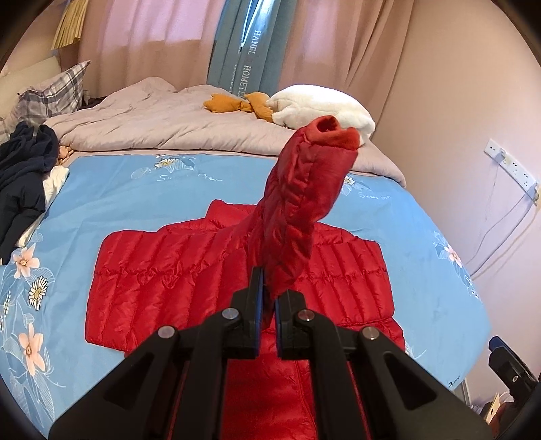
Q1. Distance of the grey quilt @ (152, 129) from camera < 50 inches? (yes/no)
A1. Yes.

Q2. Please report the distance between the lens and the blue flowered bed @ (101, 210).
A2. 13.4 inches.

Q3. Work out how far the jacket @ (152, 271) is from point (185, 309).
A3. 3.0 inches.

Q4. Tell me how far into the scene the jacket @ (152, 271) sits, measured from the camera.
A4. 9.7 inches.

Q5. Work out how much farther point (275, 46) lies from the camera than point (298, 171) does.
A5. 33.3 inches.

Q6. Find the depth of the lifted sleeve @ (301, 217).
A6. 3.2 inches.

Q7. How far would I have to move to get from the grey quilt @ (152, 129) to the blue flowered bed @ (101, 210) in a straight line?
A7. 13.9 inches.

